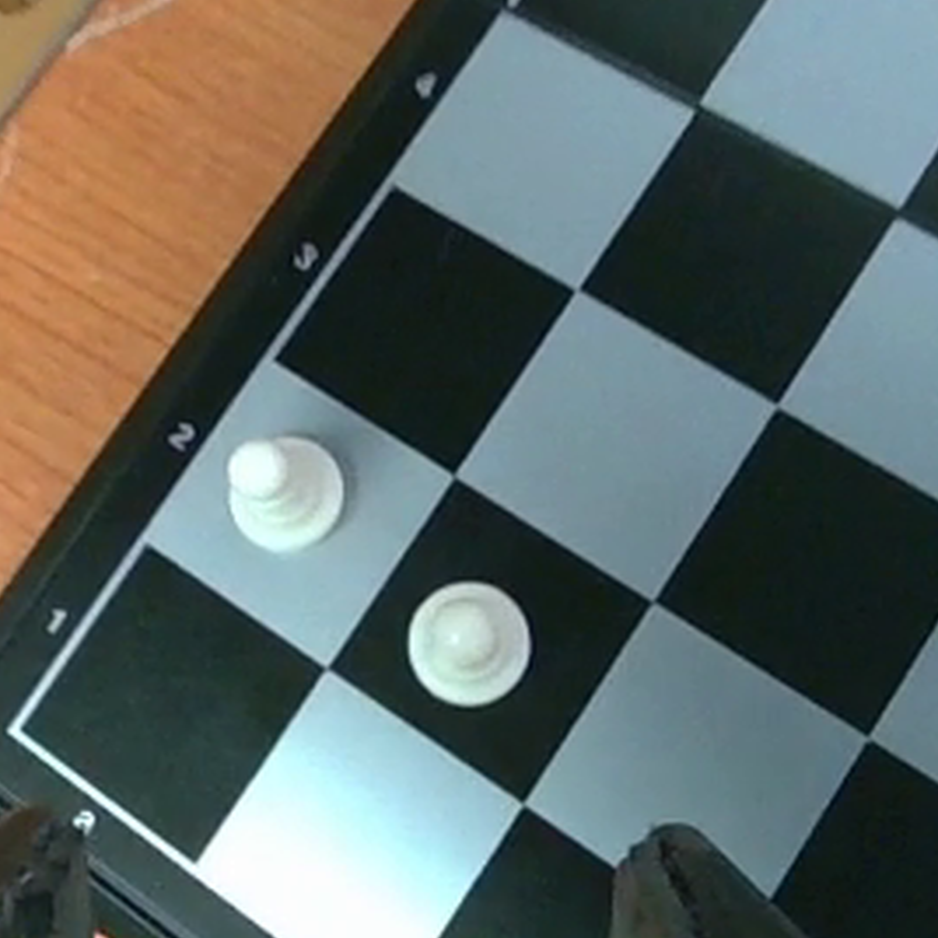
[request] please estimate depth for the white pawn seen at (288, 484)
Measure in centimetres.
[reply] 18.1 cm.
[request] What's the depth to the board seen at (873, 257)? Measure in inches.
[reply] 7.4 in.
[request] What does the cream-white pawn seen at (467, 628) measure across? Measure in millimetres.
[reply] 16 mm.
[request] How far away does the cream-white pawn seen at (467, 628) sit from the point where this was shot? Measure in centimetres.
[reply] 18.3 cm.
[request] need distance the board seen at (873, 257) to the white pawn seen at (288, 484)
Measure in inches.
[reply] 3.4 in.
